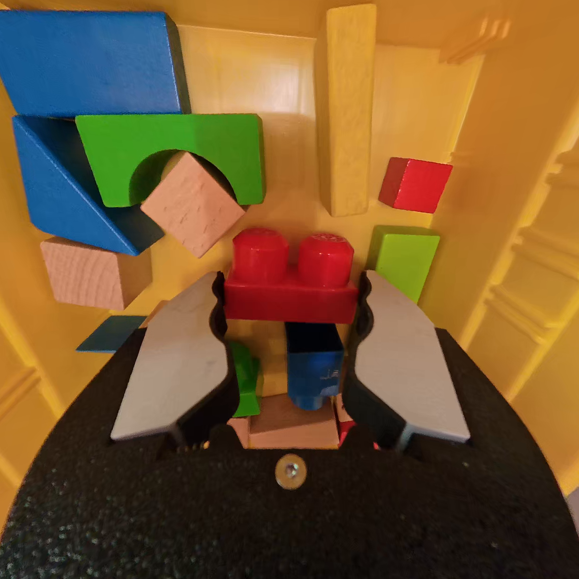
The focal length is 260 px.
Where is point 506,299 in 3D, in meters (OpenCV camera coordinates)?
(0.082, 0.004, 0.097)

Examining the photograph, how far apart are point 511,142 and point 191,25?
4.98 inches

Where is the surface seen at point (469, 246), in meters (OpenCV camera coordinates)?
(0.079, -0.018, 0.114)

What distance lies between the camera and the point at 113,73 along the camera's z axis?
3.72 inches

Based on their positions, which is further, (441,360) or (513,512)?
(441,360)

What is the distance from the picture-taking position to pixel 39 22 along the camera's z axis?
3.45 inches

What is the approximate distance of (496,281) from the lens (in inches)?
4.01

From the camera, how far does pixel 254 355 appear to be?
7.10 inches

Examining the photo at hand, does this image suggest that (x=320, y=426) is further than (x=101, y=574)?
Yes

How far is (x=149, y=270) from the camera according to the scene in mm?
144

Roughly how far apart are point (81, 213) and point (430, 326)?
0.136 meters

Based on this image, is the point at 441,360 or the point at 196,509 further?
the point at 441,360

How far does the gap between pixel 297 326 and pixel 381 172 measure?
9.4 centimetres

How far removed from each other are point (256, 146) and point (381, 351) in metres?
0.082

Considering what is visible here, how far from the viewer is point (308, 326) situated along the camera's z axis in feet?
0.512

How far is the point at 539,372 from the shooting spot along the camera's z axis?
0.086 m

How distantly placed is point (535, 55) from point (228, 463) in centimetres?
15.0

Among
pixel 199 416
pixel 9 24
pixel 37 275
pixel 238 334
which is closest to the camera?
pixel 199 416

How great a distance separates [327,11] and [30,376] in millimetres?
180

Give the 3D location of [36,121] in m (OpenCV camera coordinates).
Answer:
(-0.089, -0.059, 0.094)

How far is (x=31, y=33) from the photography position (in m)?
0.089

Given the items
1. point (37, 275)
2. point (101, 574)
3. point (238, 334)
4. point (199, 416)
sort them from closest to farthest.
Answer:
point (101, 574) < point (199, 416) < point (37, 275) < point (238, 334)

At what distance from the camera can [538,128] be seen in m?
0.086
